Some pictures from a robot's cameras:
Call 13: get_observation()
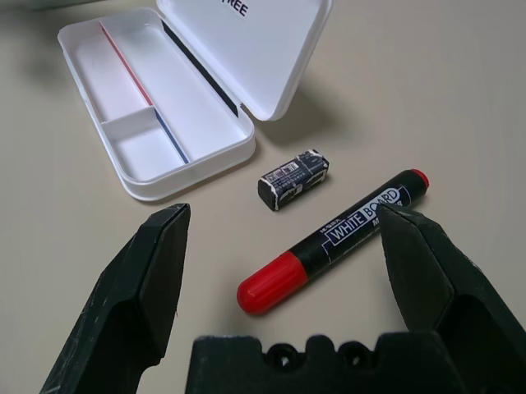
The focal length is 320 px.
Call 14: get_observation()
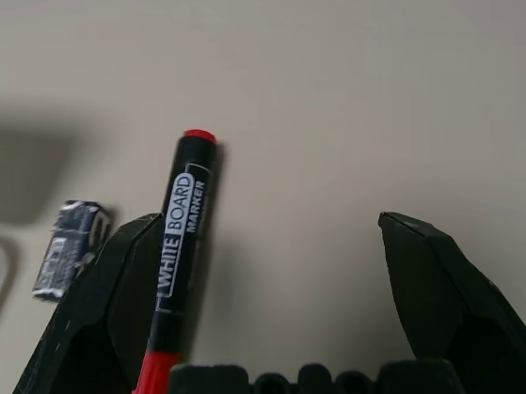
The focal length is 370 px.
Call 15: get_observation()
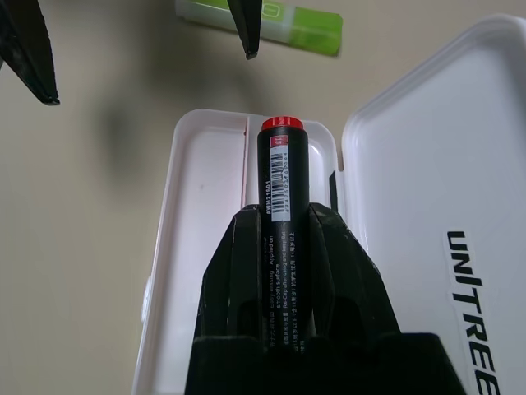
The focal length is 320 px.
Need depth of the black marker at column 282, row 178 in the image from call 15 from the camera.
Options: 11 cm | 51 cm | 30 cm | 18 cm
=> 11 cm
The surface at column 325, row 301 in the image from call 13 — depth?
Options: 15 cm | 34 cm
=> 15 cm
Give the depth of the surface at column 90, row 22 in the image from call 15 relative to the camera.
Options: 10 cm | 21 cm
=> 21 cm
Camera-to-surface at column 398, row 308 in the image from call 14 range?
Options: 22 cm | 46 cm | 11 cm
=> 11 cm
